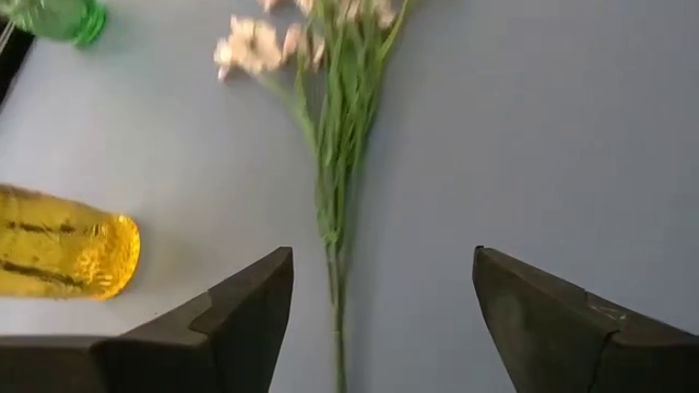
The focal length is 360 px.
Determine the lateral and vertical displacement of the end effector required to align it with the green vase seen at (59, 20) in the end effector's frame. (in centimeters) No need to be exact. Move the gripper 29 cm left and 10 cm up.
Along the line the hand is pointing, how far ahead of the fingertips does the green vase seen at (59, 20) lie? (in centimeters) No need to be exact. About 27 cm.
